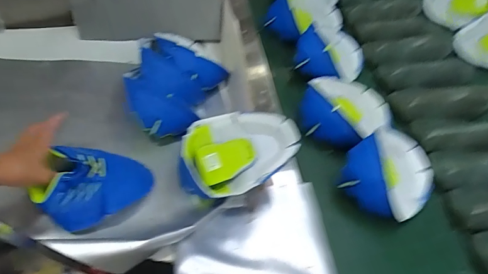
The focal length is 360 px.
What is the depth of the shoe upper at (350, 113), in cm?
79.3
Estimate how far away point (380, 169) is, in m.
0.644
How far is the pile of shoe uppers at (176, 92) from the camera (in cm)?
75.5
